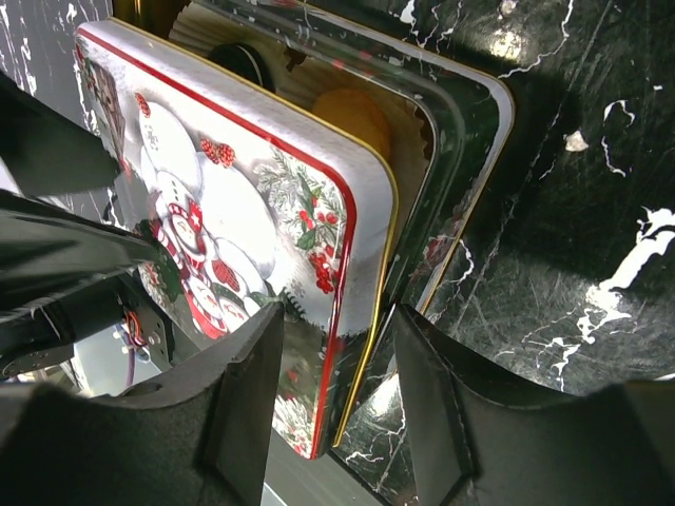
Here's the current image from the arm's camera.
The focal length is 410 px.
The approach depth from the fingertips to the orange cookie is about 1.8 inches.
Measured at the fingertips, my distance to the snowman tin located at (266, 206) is 1.8 inches.
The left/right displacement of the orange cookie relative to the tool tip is 0.1 inches right.
